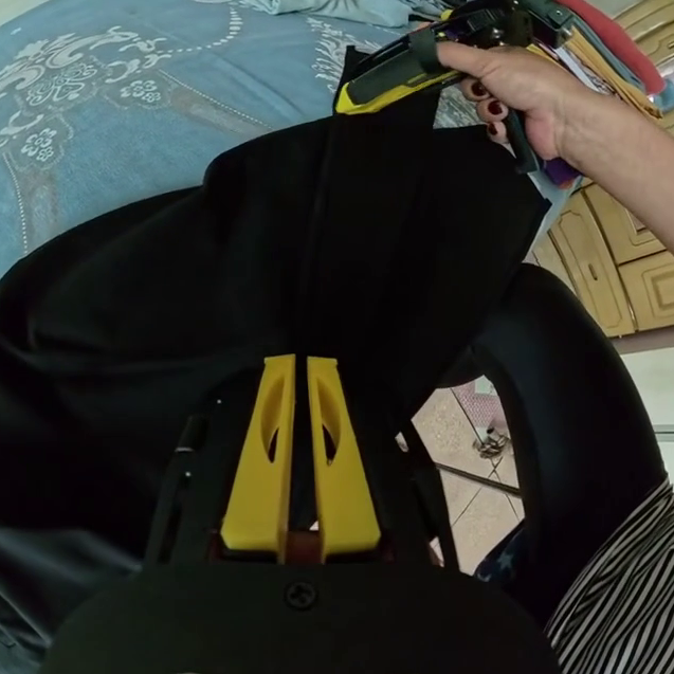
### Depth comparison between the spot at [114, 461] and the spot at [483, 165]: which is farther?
The spot at [483, 165] is the farther one.

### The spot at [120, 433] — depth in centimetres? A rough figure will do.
18 centimeters from the camera.

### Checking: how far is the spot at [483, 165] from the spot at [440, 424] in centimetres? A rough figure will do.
101 centimeters or so.

